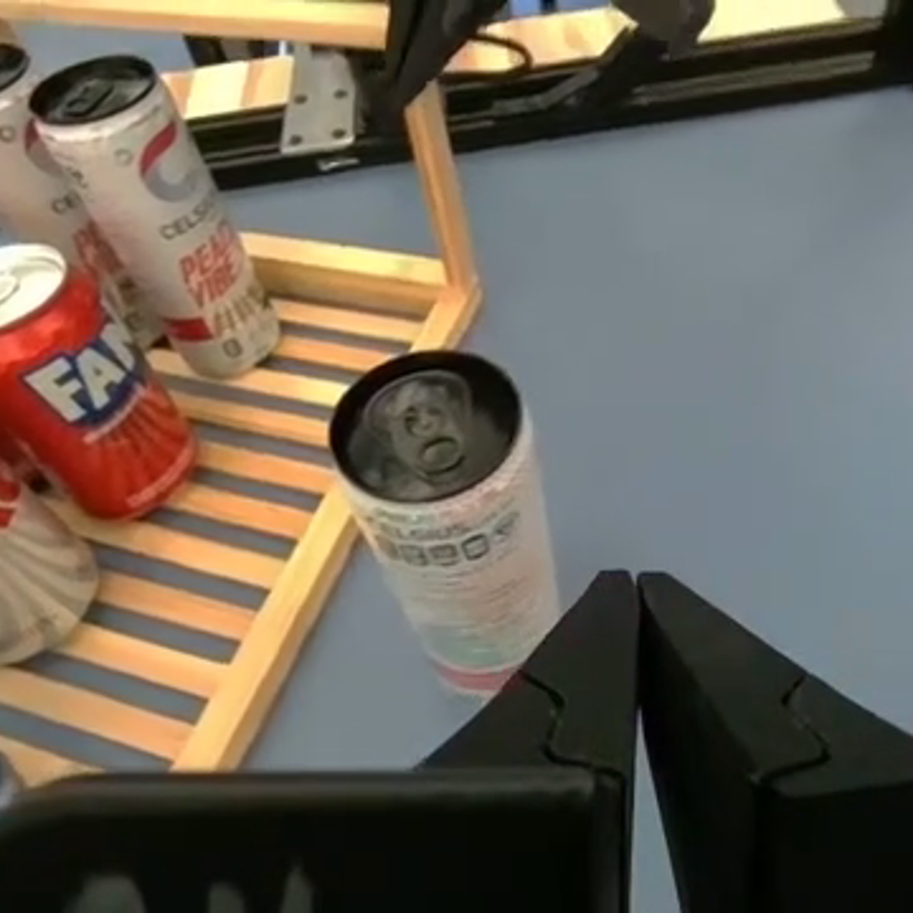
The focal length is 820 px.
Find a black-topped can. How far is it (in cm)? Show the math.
Pixel: (432, 442)
Opposite edges: (376, 554), (538, 486)
Size in the image = √((538 − 376)² + (554 − 486)²) = 176 px
Physical size ≈ 4.9 cm
Distance from the camera = focal length × physical size ÷ size in the image = 820 × 4.9 ÷ 176 = 22.8 cm
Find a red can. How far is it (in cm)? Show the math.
Pixel: (49, 363)
Opposite edges: (12, 430), (118, 328)
Size in the image = √((118 − 12)² + (430 − 328)²) = 147 px
Physical size ≈ 5.8 cm
Distance from the camera = focal length × physical size ÷ size in the image = 820 × 5.8 ÷ 147 = 32.4 cm
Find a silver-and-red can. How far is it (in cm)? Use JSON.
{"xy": [110, 125], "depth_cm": 32.8}
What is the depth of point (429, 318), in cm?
44.0
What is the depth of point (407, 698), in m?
0.335
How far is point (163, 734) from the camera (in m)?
0.325
